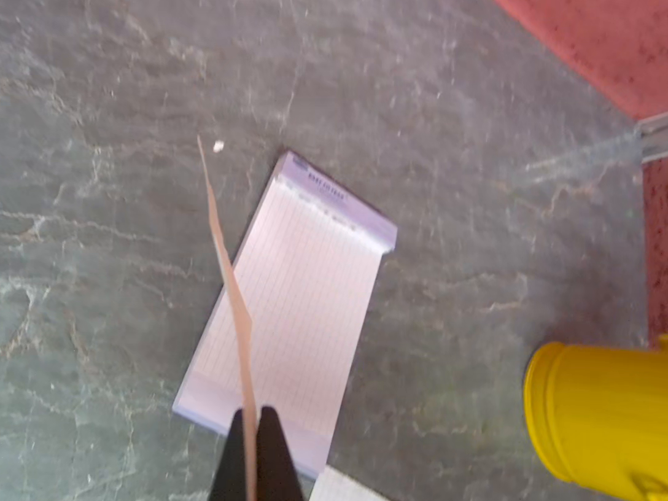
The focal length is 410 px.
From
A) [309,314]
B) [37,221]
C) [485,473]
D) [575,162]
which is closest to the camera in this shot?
[37,221]

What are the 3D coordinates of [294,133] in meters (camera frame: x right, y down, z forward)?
(-0.028, -0.074, 0.272)

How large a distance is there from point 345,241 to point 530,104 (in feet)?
0.899

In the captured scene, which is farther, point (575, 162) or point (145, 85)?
point (575, 162)

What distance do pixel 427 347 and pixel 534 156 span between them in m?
0.219

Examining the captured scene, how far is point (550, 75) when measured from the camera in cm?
46.7

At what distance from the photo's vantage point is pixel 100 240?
192 mm

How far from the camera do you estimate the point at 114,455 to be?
0.613 ft

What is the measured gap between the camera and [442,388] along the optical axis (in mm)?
314

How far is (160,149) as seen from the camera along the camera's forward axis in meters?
0.216

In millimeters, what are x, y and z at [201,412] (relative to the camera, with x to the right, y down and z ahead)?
(-69, 76, 210)

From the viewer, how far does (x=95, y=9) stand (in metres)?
0.202

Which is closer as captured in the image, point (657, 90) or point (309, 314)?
point (309, 314)

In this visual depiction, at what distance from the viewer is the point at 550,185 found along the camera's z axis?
0.432 meters

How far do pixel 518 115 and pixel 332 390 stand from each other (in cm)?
31.0

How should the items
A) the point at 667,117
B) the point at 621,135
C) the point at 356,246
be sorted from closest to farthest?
1. the point at 356,246
2. the point at 621,135
3. the point at 667,117

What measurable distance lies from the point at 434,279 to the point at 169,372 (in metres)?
0.200

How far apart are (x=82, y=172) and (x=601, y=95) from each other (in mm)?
549

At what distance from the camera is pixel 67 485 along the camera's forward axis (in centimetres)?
17.4

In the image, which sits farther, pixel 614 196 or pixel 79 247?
pixel 614 196

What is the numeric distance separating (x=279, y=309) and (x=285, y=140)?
0.334ft

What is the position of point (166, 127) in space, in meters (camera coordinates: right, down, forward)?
(-0.097, -0.066, 0.219)

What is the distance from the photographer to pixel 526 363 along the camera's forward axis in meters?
0.369
